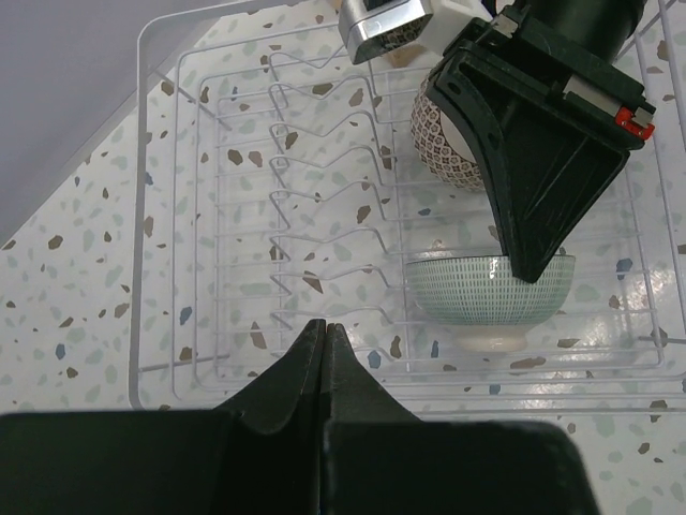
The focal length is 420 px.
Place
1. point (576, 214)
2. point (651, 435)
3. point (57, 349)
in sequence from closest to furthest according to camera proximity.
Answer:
point (576, 214) < point (651, 435) < point (57, 349)

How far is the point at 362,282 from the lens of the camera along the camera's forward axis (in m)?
0.385

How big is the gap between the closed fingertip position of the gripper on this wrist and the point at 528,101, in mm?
147

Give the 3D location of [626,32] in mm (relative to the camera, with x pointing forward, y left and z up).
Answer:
(203, -136, 112)

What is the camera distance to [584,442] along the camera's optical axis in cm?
33.3

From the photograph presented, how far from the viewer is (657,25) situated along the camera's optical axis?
1.217 ft

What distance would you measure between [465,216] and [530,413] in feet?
0.577

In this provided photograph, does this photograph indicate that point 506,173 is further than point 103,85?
No

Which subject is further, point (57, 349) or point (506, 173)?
point (57, 349)

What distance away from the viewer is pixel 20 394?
16.98 inches

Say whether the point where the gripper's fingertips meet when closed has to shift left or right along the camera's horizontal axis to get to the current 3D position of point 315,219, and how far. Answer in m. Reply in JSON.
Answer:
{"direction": "left", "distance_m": 0.025}

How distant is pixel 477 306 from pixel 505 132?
0.096 m

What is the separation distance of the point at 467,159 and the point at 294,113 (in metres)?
0.199

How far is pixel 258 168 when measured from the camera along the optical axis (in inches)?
16.52

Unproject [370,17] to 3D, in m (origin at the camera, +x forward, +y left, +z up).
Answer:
(0.199, -0.010, 0.117)

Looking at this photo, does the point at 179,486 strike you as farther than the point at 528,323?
No

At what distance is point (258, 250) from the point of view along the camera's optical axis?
40.7 cm

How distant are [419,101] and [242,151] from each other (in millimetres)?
192

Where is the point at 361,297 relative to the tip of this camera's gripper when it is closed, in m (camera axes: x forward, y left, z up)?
(0.235, -0.019, -0.009)

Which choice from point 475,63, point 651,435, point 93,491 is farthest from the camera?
point 651,435

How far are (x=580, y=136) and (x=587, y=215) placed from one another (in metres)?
0.179

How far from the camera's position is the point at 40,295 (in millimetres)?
445

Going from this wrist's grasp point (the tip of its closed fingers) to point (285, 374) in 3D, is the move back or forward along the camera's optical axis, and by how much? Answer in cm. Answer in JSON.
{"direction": "back", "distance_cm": 5.4}

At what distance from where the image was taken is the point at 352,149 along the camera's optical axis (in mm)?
405

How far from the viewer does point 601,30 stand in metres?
0.194

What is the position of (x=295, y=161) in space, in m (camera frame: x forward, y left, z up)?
(0.414, 0.054, 0.098)

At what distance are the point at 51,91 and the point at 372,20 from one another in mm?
390
